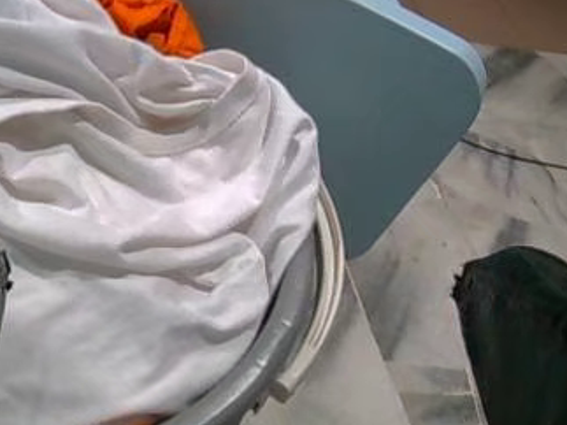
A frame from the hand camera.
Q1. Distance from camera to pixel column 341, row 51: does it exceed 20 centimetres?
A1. Yes

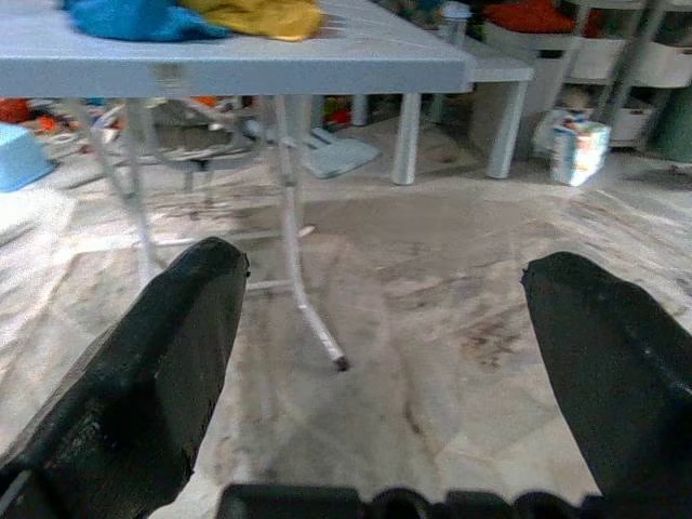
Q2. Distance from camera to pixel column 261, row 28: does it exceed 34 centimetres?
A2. Yes

